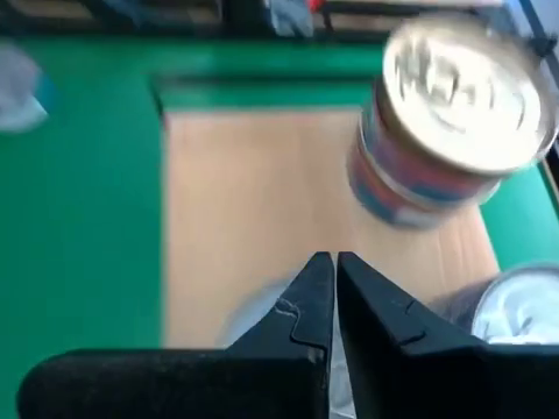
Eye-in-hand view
How far away from the viewer does the spot at pixel (415,289) sit? (Unit: centimetres)
22.1 cm
Can you tell how far the blurred gold-lidded tin at (459,116) is from the camera? (Unit: centimetres)
16.4 cm
The spot at pixel (352,303) vs the spot at pixel (36,348), which is nearer the lens?
the spot at pixel (352,303)
Find the distance between the spot at pixel (117,203) and the camera. (Unit: centimetres)
38.6 cm
Is the gap between the camera and the spot at pixel (448,146) smaller than 7 cm? Write 1 for yes and 0 for no.
0
From the camera's point of view, which is nearer: the spot at pixel (494,107) or the spot at pixel (433,289)?
the spot at pixel (494,107)
Judging from the image, how far is the spot at pixel (494,107) from the blurred gold-lidded tin at (459,116)? (Unit: centimetres)
2.1 cm
